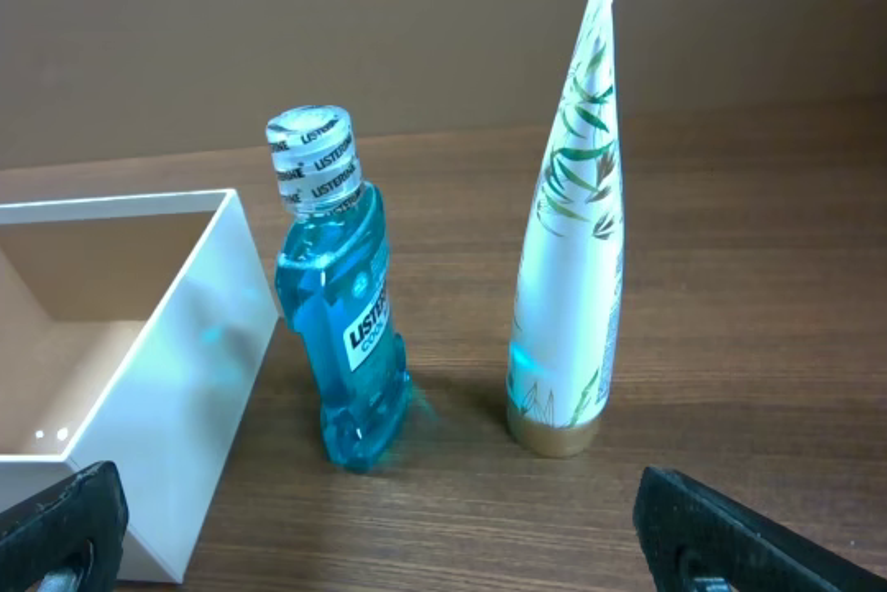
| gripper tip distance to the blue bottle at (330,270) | 12 cm. |
